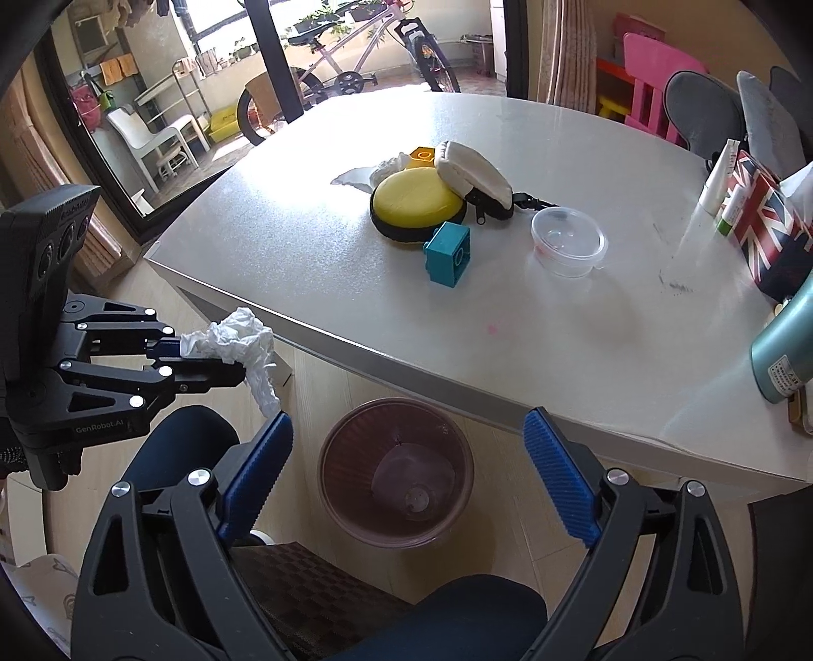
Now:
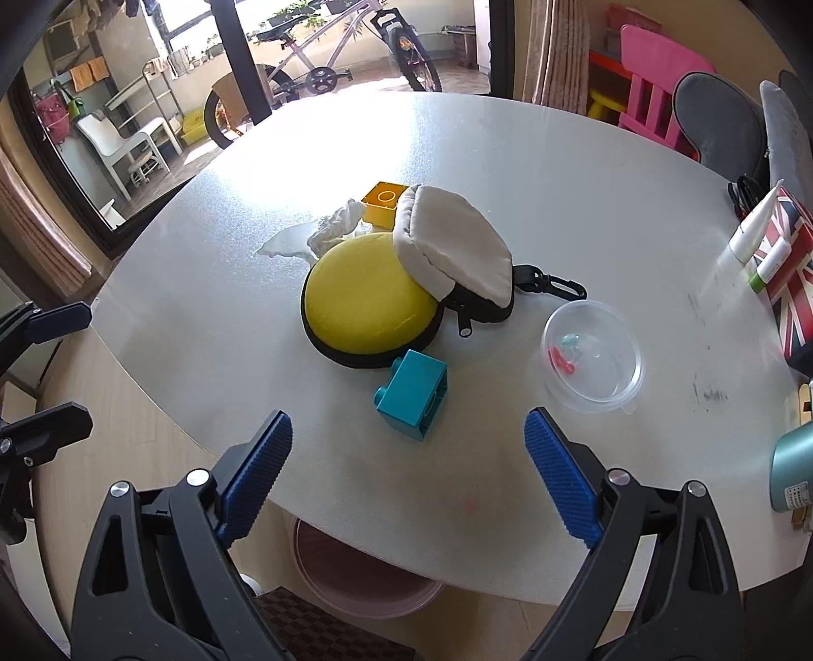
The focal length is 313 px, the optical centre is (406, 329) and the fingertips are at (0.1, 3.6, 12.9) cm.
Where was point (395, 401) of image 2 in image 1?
[437, 244]
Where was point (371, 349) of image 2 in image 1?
[420, 224]
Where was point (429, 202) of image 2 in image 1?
[456, 148]
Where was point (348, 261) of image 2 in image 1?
[405, 178]
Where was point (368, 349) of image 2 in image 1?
[418, 224]
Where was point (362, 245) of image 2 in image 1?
[413, 171]
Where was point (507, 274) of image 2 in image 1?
[508, 195]
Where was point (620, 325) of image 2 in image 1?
[589, 221]
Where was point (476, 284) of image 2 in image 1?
[486, 189]
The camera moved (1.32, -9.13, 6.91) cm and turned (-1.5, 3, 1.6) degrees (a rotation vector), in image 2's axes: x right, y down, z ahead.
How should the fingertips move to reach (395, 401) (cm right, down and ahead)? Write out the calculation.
In image 1: (437, 244)
Lens distortion: small
With the camera's turn undone = (437, 244) rotated by (1.5, -3, -1.6) degrees = (418, 235)
Parallax in y = 235 - 401 = -166 px
Pixels from centre = 235 - 329 = -94 px
Depth = (focal length * move down - pixels from centre * move ahead) / parallax = (313 * (-9.13) - (-94) * 6.91) / (-166) = (-2857.69 - (-649.54)) / (-166) = -2208.15 / (-166) = 13.3 cm
Right of the camera = (x - centre x) * depth / focal length = (395 - 406) * 13.3 / 313 = -0.5 cm
Down from the camera = (y - centre y) * depth / focal length = (401 - 329) * 13.3 / 313 = 3.1 cm
From the fingertips = (right, down, depth) - fingertips = (-0.5, 3.1, 13.3) - (0.1, 3.6, 12.9) = (-0.6, -0.5, 0.4) cm
Between the fingers? maybe
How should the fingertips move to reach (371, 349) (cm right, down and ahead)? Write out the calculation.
In image 1: (420, 224)
Lens distortion: small
With the camera's turn undone = (420, 224) rotated by (1.5, -3, -1.6) degrees = (401, 215)
Parallax in y = 215 - 349 = -134 px
Pixels from centre = 215 - 329 = -114 px
Depth = (focal length * move down - pixels from centre * move ahead) / parallax = (313 * (-9.13) - (-114) * 6.91) / (-134) = (-2857.69 - (-787.74)) / (-134) = -2069.95 / (-134) = 15.4 cm
Right of the camera = (x - centre x) * depth / focal length = (371 - 406) * 15.4 / 313 = -1.7 cm
Down from the camera = (y - centre y) * depth / focal length = (349 - 329) * 15.4 / 313 = 1.0 cm
From the fingertips = (right, down, depth) - fingertips = (-1.7, 1.0, 15.4) - (0.1, 3.6, 12.9) = (-1.8, -2.6, 2.5) cm
Between the fingers? no
